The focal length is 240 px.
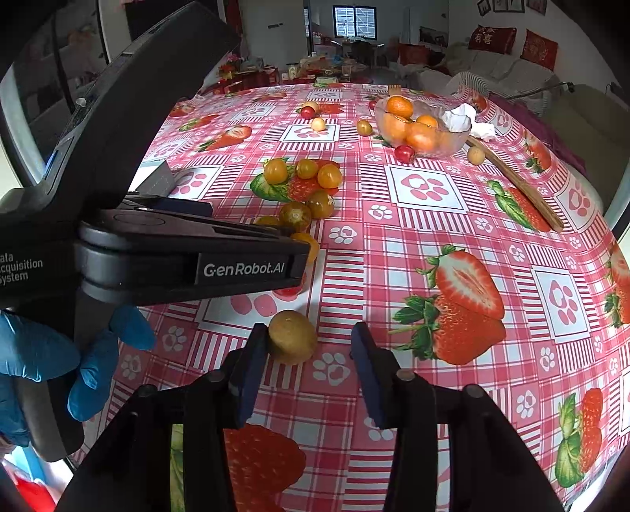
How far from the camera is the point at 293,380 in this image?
0.115 metres

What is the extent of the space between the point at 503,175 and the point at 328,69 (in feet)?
5.809

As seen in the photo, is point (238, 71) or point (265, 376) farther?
point (238, 71)

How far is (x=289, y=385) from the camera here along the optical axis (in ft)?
0.371

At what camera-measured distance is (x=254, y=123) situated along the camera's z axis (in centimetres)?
33.5

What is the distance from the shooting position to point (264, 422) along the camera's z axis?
102mm

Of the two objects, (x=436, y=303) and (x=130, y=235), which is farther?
(x=436, y=303)

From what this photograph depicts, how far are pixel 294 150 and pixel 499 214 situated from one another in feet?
0.766

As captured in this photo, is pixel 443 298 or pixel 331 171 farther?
pixel 331 171

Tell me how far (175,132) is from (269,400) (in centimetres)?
50.5

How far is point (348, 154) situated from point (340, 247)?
140mm

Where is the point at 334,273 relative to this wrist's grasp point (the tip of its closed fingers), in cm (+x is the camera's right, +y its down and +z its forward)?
(1.5, -3.4, 2.3)

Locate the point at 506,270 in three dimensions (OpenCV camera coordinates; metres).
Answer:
(0.154, 0.001, 0.141)

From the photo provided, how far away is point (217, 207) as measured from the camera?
20.3cm

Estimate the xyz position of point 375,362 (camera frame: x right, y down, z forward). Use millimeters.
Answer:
(24, 33, 79)

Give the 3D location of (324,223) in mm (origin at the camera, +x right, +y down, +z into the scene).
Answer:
(12, -35, 180)

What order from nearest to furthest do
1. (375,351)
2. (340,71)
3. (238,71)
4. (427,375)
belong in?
(375,351)
(427,375)
(340,71)
(238,71)

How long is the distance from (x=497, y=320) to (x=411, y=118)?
0.280 m

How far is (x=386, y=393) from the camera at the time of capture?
63 millimetres

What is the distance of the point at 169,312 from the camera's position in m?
0.142

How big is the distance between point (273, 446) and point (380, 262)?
0.126 meters

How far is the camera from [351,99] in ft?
1.321

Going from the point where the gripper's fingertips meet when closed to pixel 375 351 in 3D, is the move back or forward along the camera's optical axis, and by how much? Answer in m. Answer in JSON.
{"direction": "back", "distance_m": 0.043}

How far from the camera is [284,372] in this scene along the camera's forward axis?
0.386ft

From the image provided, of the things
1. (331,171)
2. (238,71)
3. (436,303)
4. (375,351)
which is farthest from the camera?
(238,71)

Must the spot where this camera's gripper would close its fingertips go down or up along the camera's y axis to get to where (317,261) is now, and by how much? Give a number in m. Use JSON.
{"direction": "up", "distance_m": 0.042}

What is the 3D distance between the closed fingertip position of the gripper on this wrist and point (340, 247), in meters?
0.065
